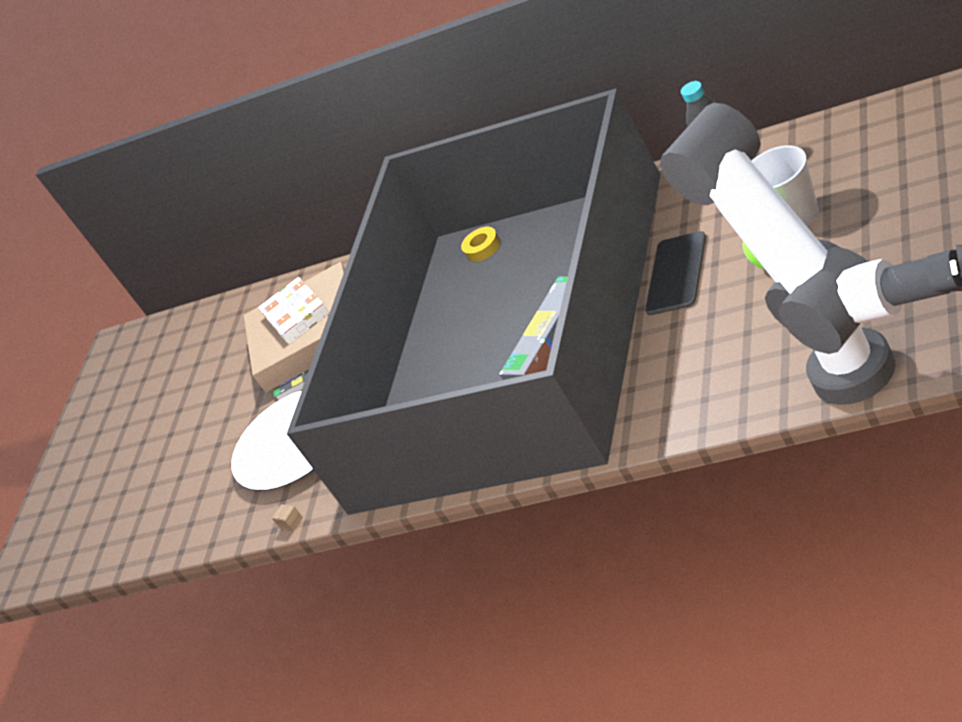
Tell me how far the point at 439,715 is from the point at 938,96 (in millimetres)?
1291

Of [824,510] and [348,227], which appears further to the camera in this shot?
[348,227]

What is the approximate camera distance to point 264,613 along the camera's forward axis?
337.4 centimetres

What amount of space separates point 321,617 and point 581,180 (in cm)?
103.8

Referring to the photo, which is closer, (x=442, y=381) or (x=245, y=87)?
(x=442, y=381)

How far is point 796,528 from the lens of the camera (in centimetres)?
290.0

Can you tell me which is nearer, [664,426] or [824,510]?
[664,426]

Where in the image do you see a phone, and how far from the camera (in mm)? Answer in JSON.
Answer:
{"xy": [675, 273], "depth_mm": 2504}

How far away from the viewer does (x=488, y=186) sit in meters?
2.778

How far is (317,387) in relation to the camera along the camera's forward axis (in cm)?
244.8

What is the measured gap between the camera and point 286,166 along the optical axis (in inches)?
120.12

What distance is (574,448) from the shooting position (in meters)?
2.287

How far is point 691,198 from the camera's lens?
2058 millimetres

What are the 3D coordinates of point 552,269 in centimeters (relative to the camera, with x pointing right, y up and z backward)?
(10.8, 13.8, -265.9)

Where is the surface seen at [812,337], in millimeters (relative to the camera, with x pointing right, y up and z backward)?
(364, 25, -1946)

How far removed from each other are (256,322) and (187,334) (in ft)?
0.774

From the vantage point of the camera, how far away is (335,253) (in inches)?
124.90

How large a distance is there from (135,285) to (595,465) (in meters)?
1.303
